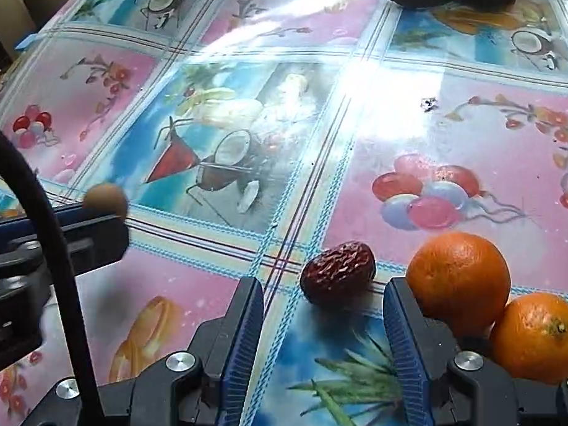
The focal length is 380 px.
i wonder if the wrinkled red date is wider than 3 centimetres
no
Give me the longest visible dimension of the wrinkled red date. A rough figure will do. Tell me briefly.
The estimated length of the wrinkled red date is 3 centimetres.
